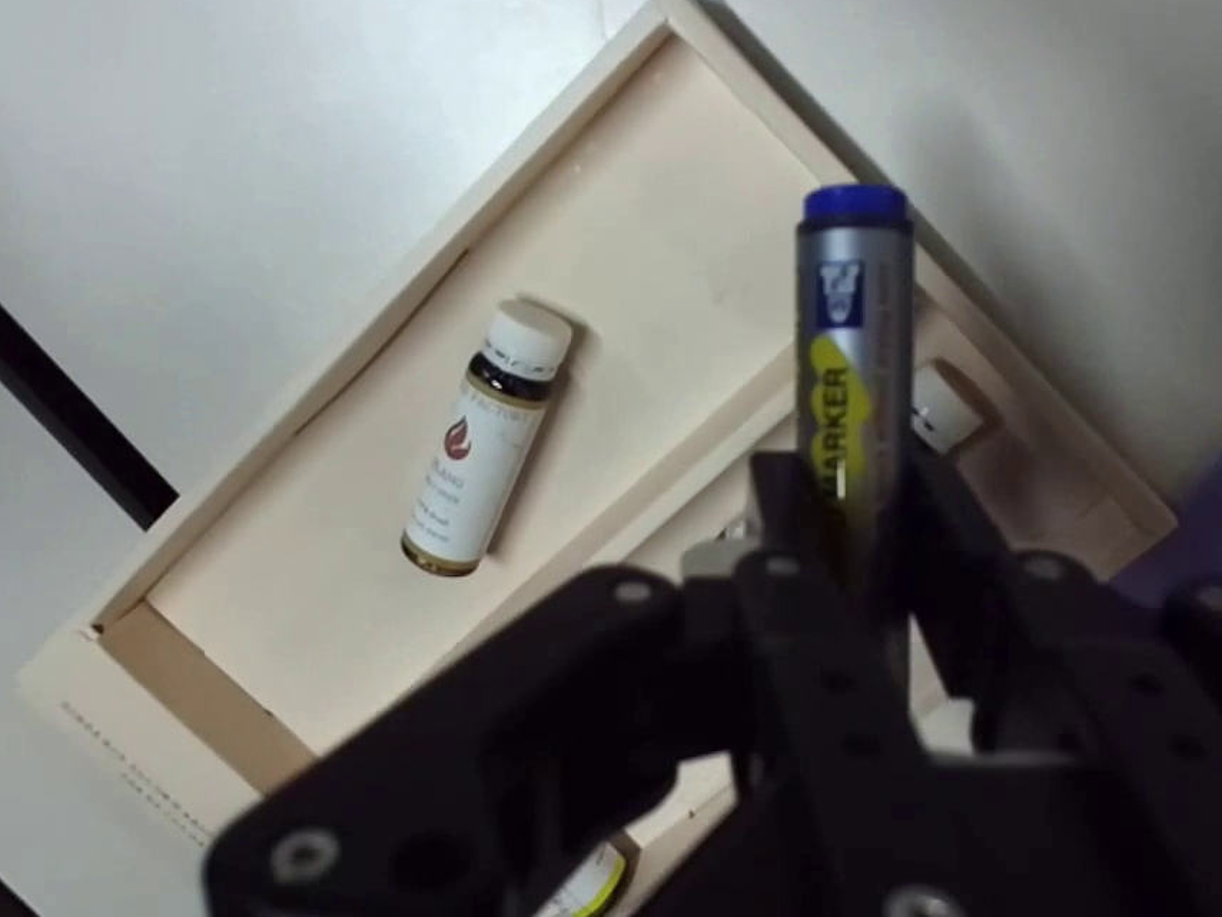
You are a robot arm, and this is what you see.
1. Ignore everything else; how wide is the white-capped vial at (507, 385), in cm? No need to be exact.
2
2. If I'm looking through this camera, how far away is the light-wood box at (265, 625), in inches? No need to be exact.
13
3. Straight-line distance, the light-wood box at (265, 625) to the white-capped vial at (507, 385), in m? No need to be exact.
0.13
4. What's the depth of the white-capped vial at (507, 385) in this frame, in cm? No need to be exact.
28
